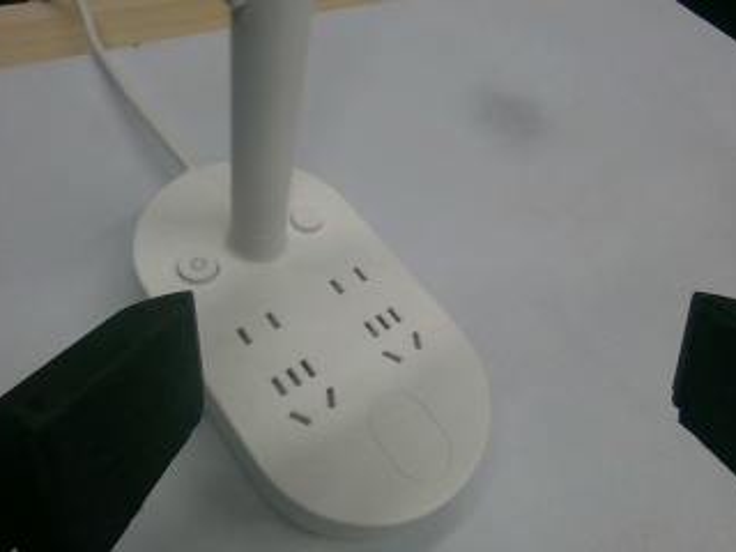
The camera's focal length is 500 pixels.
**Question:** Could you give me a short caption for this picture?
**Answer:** A white device with an upright post and built-in power sockets sits between dark gripper fingers.

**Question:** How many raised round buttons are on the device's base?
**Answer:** Two buttons.

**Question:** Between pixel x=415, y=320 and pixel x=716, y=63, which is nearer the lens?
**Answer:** pixel x=415, y=320

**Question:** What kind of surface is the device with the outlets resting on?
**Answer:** It is resting on a plain, smooth, whitish surface.

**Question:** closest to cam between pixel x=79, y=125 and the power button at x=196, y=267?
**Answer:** power button at x=196, y=267

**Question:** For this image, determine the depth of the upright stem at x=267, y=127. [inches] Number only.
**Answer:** 6.2

